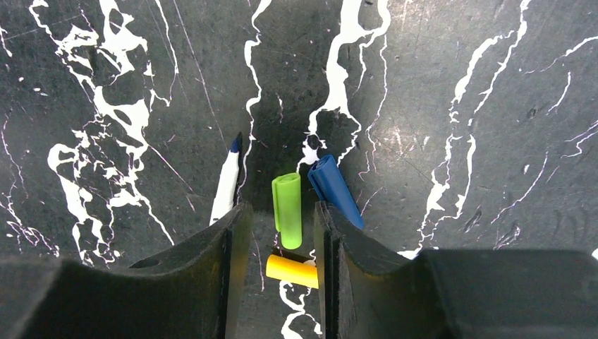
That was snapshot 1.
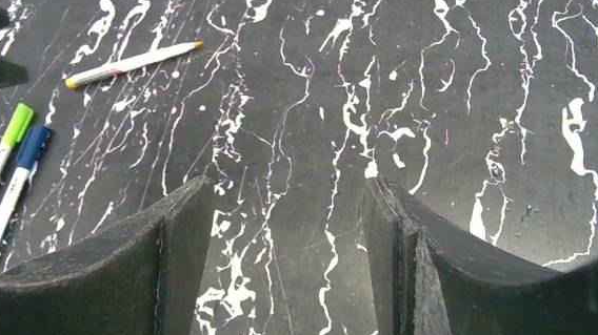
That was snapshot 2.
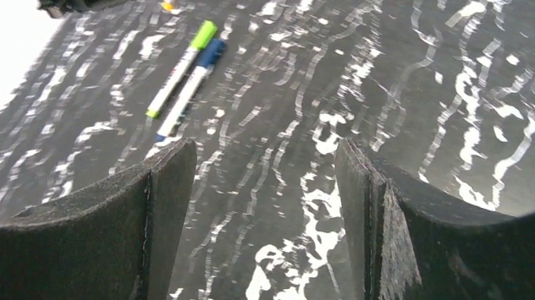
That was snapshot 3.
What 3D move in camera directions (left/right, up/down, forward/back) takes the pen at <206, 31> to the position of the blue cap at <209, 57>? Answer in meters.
right by 0.008, down by 0.035, back by 0.023
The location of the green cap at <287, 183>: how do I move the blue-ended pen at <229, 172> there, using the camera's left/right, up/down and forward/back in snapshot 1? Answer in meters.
right by 0.028, down by 0.005, back by 0.005
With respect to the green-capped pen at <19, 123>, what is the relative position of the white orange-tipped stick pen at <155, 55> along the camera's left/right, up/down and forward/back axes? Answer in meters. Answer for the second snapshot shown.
right by 0.129, up by 0.060, back by 0.008
